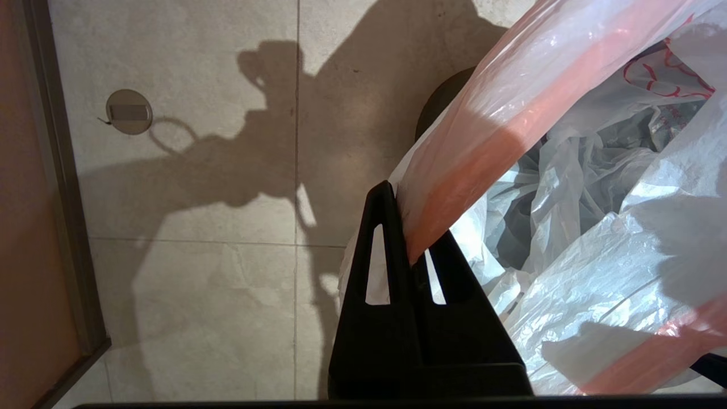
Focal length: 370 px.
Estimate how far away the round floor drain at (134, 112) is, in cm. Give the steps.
True size ≈ 6.1 cm
Endpoints: (106, 112), (151, 112)
Apparent size = 151 − 106 = 45 px
Depth = focal length × true size / apparent size = 370 × 6.1 / 45 = 50.2 cm
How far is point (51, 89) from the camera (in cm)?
48.2
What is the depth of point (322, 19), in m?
0.479
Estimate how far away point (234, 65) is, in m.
0.491
